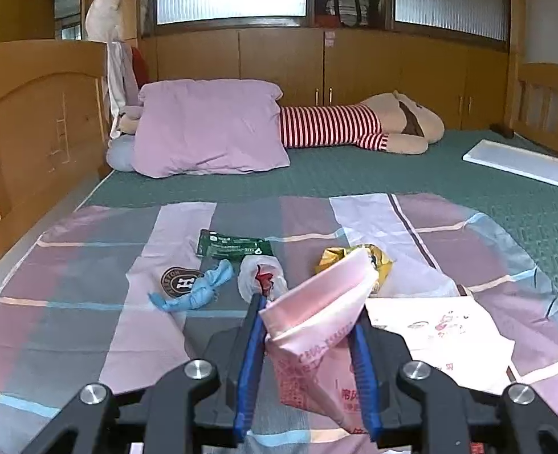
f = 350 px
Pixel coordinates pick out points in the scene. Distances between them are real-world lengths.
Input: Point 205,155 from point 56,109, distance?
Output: Approximately 47.0cm.
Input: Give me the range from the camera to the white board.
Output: Approximately 108.8cm.
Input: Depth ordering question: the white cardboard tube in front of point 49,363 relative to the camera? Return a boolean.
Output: No white cardboard tube visible.
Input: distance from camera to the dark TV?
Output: No dark TV visible.
